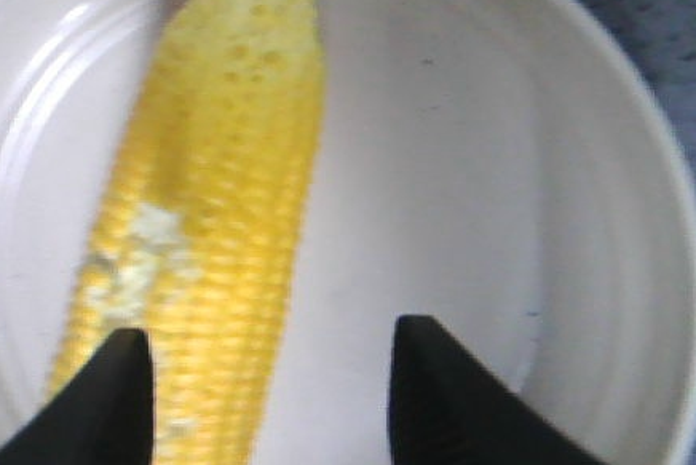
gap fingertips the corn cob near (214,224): 4.8 cm
